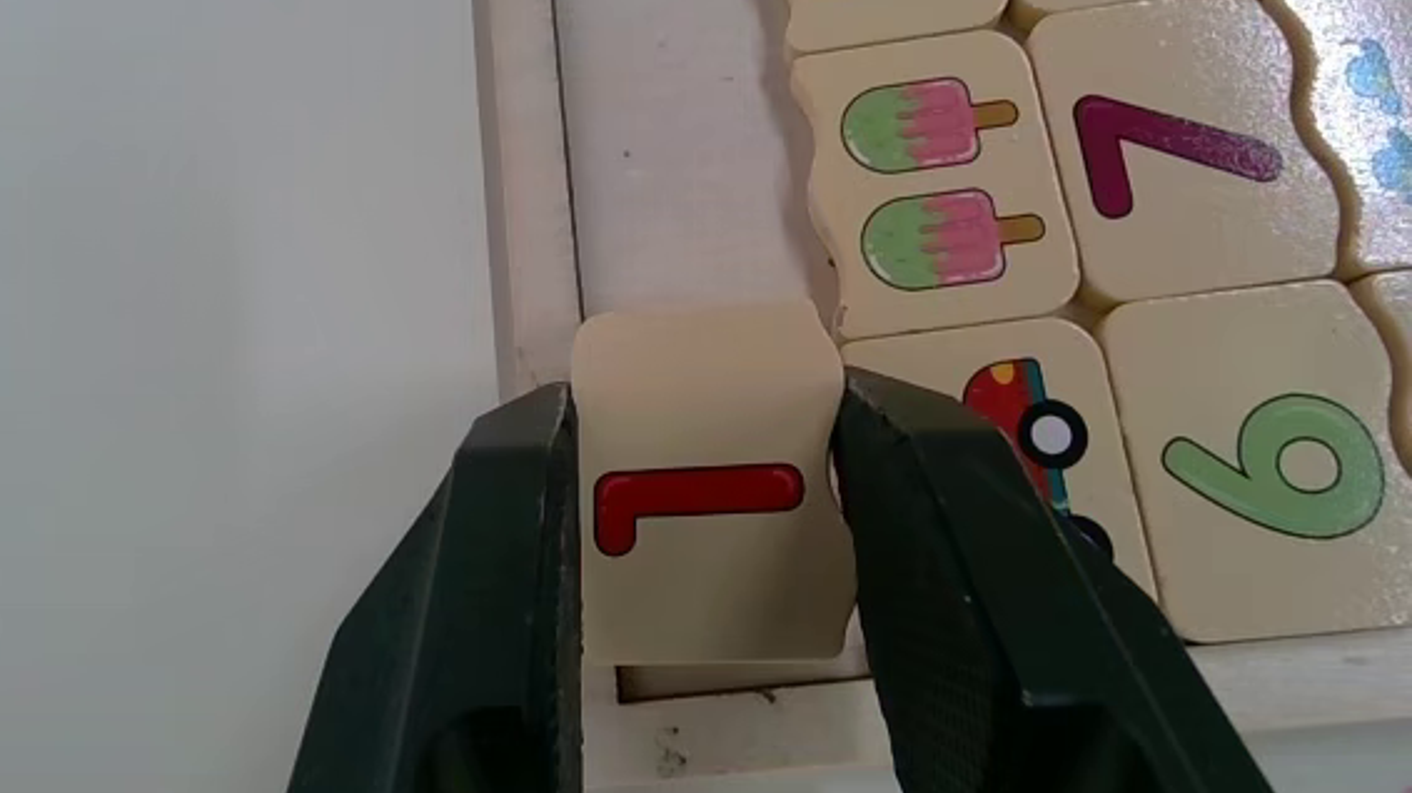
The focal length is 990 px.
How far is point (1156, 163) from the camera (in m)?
0.110
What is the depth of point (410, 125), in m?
0.125
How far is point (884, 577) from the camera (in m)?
0.082
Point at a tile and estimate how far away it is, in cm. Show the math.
Location: (1253, 392)
Edges: (1233, 293), (1295, 634)
Apparent size = √((1295 - 1233)² + (634 - 293)²) = 347 px
Physical size ≈ 3.5 cm
Depth = focal length × physical size / apparent size = 990 × 3.5 / 347 = 10.0 cm
